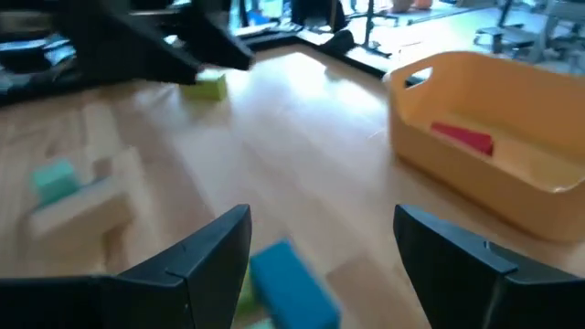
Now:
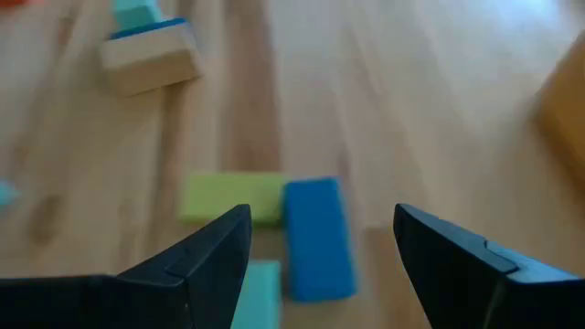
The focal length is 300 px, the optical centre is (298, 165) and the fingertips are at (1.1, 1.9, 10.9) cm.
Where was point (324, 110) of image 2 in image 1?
[254, 203]
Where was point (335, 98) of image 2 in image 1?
[258, 192]
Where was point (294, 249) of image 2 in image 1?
[277, 304]
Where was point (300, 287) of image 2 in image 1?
[293, 328]
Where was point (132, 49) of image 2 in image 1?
[63, 210]
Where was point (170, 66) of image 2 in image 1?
[105, 213]
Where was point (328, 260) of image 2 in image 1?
[308, 300]
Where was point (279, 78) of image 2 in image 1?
[206, 194]
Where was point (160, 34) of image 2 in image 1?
[90, 190]
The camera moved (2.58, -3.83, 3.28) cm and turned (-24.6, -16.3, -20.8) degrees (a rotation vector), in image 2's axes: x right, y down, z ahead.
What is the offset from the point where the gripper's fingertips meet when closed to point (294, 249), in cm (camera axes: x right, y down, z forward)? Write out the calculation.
In image 1: (277, 304)
Lens distortion: small
Corrected for the turn = (277, 304) rotated by (24.6, 16.3, 20.8) degrees = (339, 169)
Parallax in y = 169 - 249 = -80 px
Pixels from centre = 169 - 165 = 4 px
Depth = (focal length * move down - pixels from centre * move ahead) / parallax = (300 * (-3.83) - 4 * 3.28) / (-80) = (-1149 - 13.12) / (-80) = -1162.12 / (-80) = 14.5 cm
Right of the camera = (x - centre x) * depth / focal length = (294 - 298) * 14.5 / 300 = -0.2 cm
Down from the camera = (y - centre y) * depth / focal length = (249 - 165) * 14.5 / 300 = 4.1 cm
From the fingertips = (right, down, depth) - fingertips = (-0.2, 4.1, 14.5) - (1.1, 1.9, 10.9) = (-1.3, 2.2, 3.6) cm
Between the fingers? no
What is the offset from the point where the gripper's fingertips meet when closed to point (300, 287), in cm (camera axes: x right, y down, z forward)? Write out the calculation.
In image 1: (293, 328)
Lens distortion: small
Corrected for the turn = (293, 328) rotated by (24.6, 16.3, 20.8) degrees = (345, 192)
Parallax in y = 192 - 287 = -95 px
Pixels from centre = 192 - 165 = 27 px
Depth = (focal length * move down - pixels from centre * move ahead) / parallax = (300 * (-3.83) - 27 * 3.28) / (-95) = (-1149 - 88.56) / (-95) = -1237.56 / (-95) = 13.0 cm
Right of the camera = (x - centre x) * depth / focal length = (300 - 298) * 13.0 / 300 = 0.1 cm
Down from the camera = (y - centre y) * depth / focal length = (287 - 165) * 13.0 / 300 = 5.3 cm
From the fingertips = (right, down, depth) - fingertips = (0.1, 5.3, 13.0) - (1.1, 1.9, 10.9) = (-1.0, 3.4, 2.1) cm
Between the fingers? no
